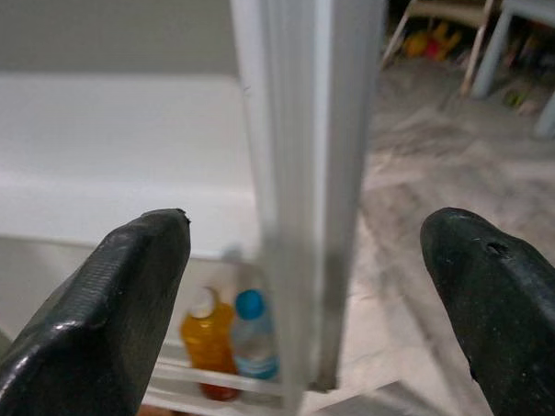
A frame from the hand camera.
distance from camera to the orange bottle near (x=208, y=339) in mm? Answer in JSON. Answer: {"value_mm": 470}
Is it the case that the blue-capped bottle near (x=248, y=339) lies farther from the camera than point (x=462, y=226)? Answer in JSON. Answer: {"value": true}
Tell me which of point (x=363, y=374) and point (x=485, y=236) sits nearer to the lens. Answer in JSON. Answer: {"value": "point (x=485, y=236)"}
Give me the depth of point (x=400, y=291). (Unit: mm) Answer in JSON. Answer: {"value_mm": 962}
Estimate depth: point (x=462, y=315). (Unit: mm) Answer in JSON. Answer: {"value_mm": 83}
